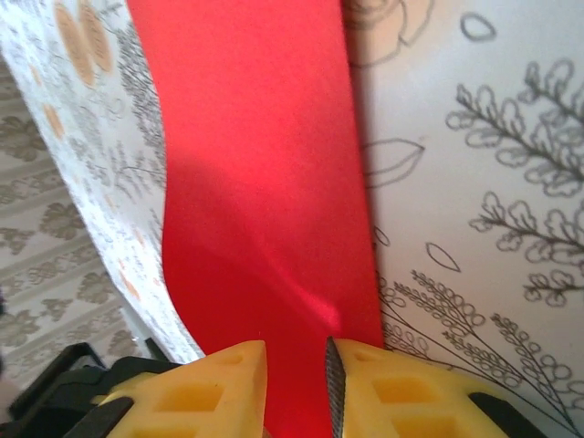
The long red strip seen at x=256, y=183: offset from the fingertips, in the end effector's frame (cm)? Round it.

1 to the left / 4 up / 2 forward

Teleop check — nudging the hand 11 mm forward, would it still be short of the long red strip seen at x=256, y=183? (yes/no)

Yes.

